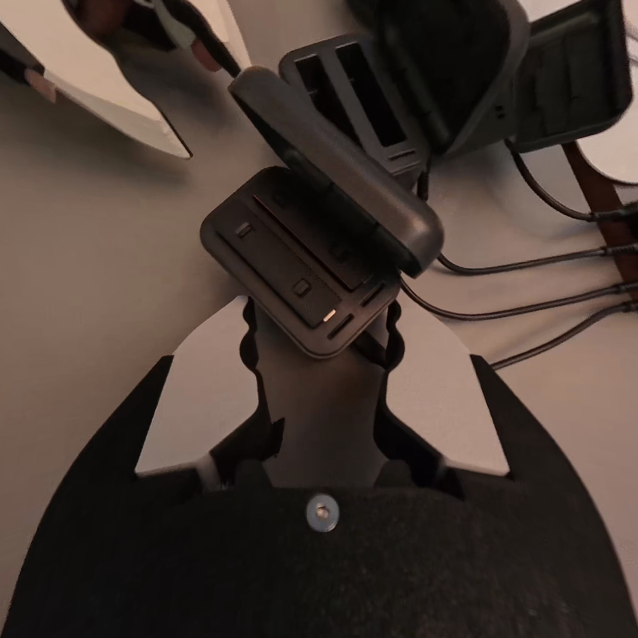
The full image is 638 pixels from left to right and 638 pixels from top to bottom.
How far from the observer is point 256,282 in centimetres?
10.6

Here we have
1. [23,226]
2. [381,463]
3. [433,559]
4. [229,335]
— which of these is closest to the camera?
[433,559]

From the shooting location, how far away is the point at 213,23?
12.7cm

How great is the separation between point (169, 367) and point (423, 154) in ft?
0.416

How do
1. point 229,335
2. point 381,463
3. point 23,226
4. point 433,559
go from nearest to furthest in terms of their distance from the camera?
point 433,559 < point 229,335 < point 381,463 < point 23,226

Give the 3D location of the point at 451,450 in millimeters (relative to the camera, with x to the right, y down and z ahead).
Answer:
(30, 29, 63)

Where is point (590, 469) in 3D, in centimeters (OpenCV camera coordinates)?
(13.5, 7.5, 13.9)

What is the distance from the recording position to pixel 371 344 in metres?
0.149

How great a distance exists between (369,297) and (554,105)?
6.07 inches

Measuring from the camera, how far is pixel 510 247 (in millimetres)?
161

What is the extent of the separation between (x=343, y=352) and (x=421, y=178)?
99 millimetres

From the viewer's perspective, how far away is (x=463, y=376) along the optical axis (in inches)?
3.22

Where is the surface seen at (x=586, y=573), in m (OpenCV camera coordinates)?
(0.044, 0.041, 0.046)

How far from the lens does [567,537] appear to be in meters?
0.050

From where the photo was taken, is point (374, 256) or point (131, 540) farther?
point (374, 256)

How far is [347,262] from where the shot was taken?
10.5 cm

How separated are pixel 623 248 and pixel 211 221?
0.666 ft

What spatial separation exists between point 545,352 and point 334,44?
0.607 feet

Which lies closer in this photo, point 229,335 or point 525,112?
point 229,335

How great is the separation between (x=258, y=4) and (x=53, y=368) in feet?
0.878

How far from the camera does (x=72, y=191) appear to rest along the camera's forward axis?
169 millimetres

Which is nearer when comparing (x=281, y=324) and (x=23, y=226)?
(x=281, y=324)

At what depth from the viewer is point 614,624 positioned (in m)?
0.041
